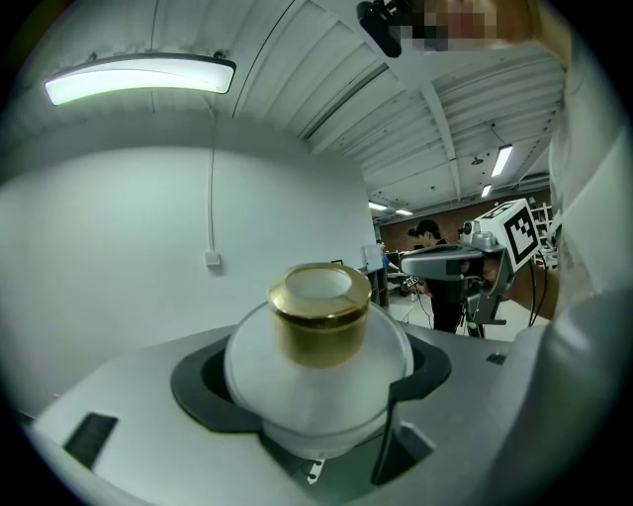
- Does the camera see point (x=394, y=231) from a shorter distance than point (x=355, y=247)? (Y/N)
= N
- Does the camera see point (x=346, y=239) from a shorter distance than point (x=384, y=162)? (Y/N)
= Y
- Does the camera see point (x=333, y=248) from a shorter distance than point (x=250, y=217)? (Y/N)
= N
- what is distance of point (x=280, y=121) to the camera
[centimeters]
= 114
- How much distance lies between point (x=280, y=121) and point (x=384, y=162), point to point? [centimeters]
= 171
